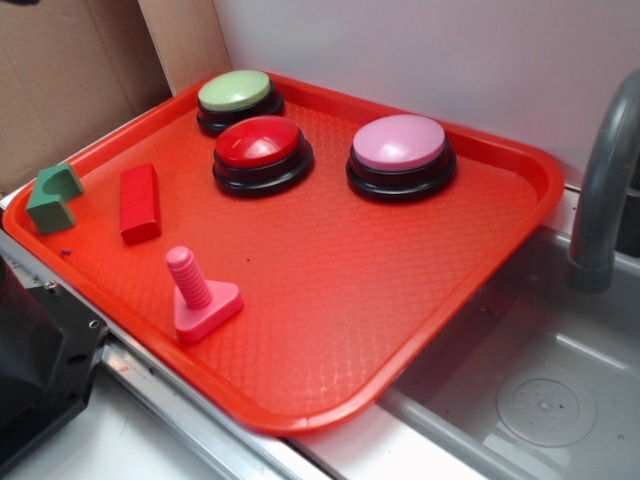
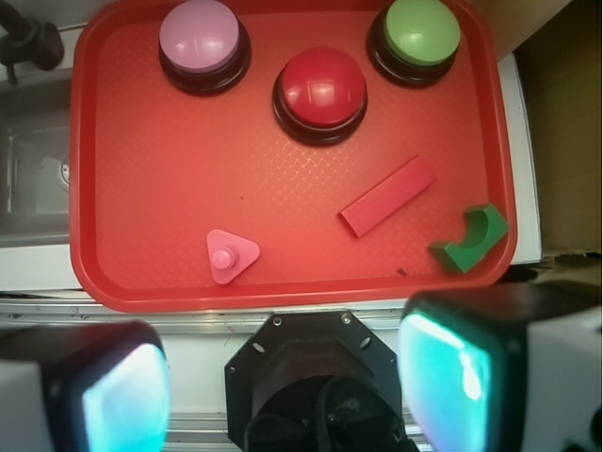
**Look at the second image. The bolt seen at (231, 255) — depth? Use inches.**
10.5 inches

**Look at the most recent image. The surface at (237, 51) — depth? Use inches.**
10.6 inches

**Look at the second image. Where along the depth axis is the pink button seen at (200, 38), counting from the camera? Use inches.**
10.2 inches

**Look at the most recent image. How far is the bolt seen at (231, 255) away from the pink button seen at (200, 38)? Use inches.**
7.5 inches

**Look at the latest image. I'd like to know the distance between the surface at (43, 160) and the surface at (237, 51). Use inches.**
8.6 inches

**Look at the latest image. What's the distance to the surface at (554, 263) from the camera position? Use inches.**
11.6 inches

